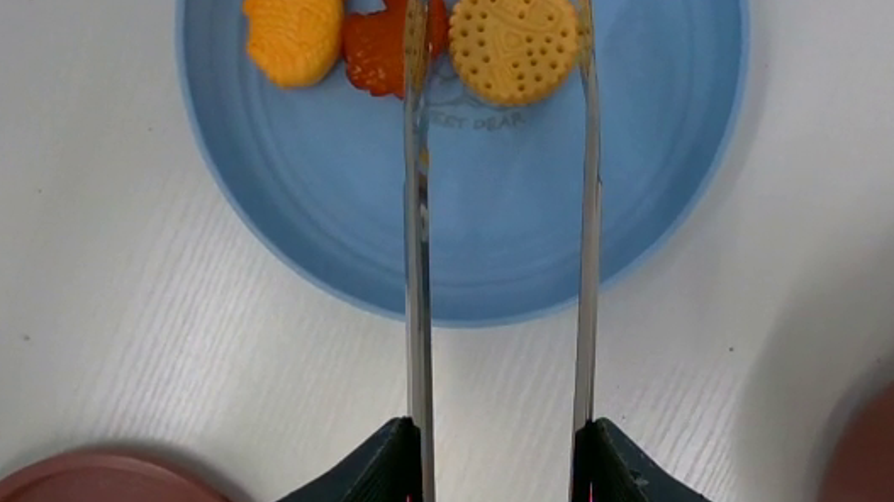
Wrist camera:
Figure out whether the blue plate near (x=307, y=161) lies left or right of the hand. It's left for the blue plate.
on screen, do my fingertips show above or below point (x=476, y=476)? In the photo, the fingertips are above point (x=476, y=476).
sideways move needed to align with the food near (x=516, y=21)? About 0.2 in to the right, I think.
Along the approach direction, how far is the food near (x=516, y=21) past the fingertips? I'd say 6.3 in.
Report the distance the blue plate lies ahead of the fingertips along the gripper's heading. Around 5.3 in to go.
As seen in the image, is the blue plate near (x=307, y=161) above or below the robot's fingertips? In the image, the blue plate near (x=307, y=161) is above the robot's fingertips.
